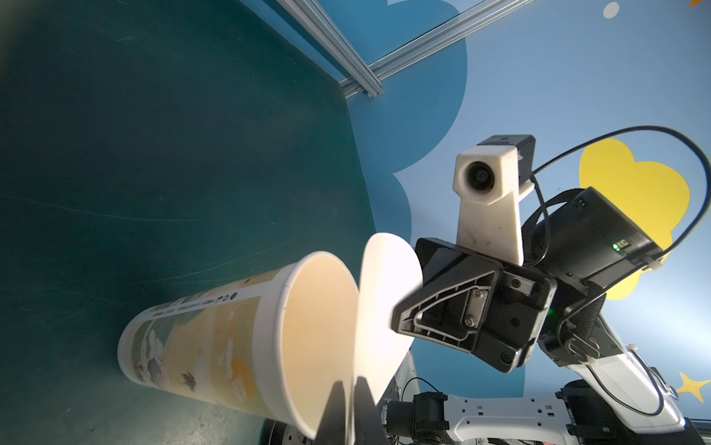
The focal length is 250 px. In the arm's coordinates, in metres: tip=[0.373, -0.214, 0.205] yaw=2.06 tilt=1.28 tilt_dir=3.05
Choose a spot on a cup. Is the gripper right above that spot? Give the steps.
Cup: pixel (215, 330)
Where the gripper would land: (178, 373)
Gap right in the image ≈ -0.013 m, after correcting for the viewing angle (in raw pixels, the point is right of the landing spot)
Gap up in the image ≈ 0.018 m
Image right, in the arm's axes = (cos(yaw), sin(yaw)) = (cos(2.06), sin(2.06)) = (-0.470, 0.883)
Image up, in the arm's axes = (-sin(yaw), cos(yaw)) = (-0.883, -0.470)
Move = gap right × image right + gap up × image up = -0.013 × (-0.470, 0.883) + 0.018 × (-0.883, -0.470) = (-0.010, -0.020) m
Target = tip + move = (0.373, -0.214) + (-0.010, -0.020) = (0.363, -0.234) m
Length of the move = √((-0.010)² + (-0.020)²) = 0.022 m
Lined up (within 0.02 m)? 0.022 ≥ 0.02, so no
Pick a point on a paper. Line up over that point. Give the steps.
Paper: pixel (384, 308)
Where the gripper would land: (178, 373)
Gap right in the image ≈ 0.042 m
Gap up in the image ≈ 0.031 m
Image right, in the arm's axes = (cos(yaw), sin(yaw)) = (cos(2.06), sin(2.06)) = (-0.470, 0.883)
Image up, in the arm's axes = (-sin(yaw), cos(yaw)) = (-0.883, -0.470)
Move = gap right × image right + gap up × image up = 0.042 × (-0.470, 0.883) + 0.031 × (-0.883, -0.470) = (-0.047, 0.023) m
Target = tip + move = (0.373, -0.214) + (-0.047, 0.023) = (0.326, -0.191) m
Length of the move = √((-0.047)² + 0.023²) = 0.052 m
Lined up before moving (within 0.02 m)? 0.052 ≥ 0.02, so no
